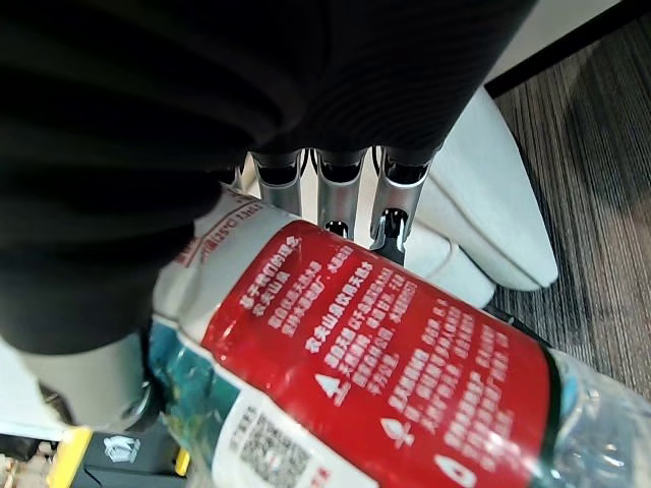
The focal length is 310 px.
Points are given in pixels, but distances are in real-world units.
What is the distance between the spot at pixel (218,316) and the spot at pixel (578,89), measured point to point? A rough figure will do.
86 cm
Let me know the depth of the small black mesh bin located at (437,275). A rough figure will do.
There isn't a small black mesh bin in this view.
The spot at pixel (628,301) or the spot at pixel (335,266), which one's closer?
The spot at pixel (335,266)
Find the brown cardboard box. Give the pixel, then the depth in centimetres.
I can't see the brown cardboard box here.
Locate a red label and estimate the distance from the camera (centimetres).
(379,350), 7 cm
